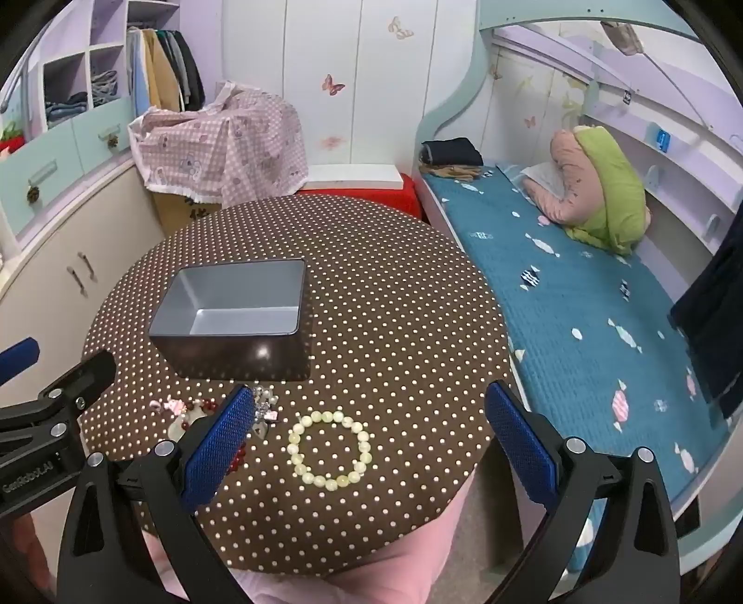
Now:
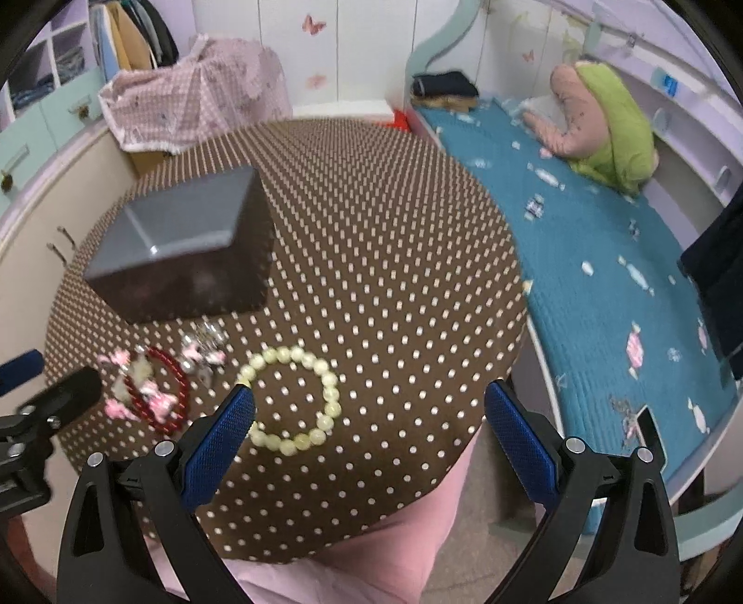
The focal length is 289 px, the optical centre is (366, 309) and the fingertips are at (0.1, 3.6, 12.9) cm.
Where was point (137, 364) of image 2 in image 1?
[193, 413]
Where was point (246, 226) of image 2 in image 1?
[301, 316]
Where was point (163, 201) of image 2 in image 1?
[217, 274]
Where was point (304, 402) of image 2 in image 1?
[343, 452]
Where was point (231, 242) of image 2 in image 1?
[294, 332]
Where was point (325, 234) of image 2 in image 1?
[354, 317]
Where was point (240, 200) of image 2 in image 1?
[298, 296]
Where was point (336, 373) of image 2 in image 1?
[367, 431]
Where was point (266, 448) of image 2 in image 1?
[313, 485]
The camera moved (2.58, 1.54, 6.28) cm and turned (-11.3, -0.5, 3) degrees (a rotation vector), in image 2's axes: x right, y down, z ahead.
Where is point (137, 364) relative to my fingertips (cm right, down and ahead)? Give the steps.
In image 1: (193, 413)
Lens distortion: too large to triangulate
Depth by eye ≈ 16.5 cm
Right of the camera ≈ -17.4 cm
Down from the camera ≈ 4.2 cm
From the fingertips = (right, down, depth) - fingertips = (-17.4, 4.2, 16.5) - (0.1, 3.6, 12.9) = (-17.5, 0.6, 3.6) cm
Would closing now pinch that exact spot? no
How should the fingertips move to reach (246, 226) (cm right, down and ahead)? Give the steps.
In image 1: (301, 316)
Lens distortion: too large to triangulate
Depth by eye ≈ 17.0 cm
Right of the camera ≈ -7.7 cm
Down from the camera ≈ -5.4 cm
From the fingertips = (right, down, depth) - fingertips = (-7.7, -5.4, 17.0) - (0.1, 3.6, 12.9) = (-7.8, -9.0, 4.1) cm
Would closing now pinch that exact spot? no
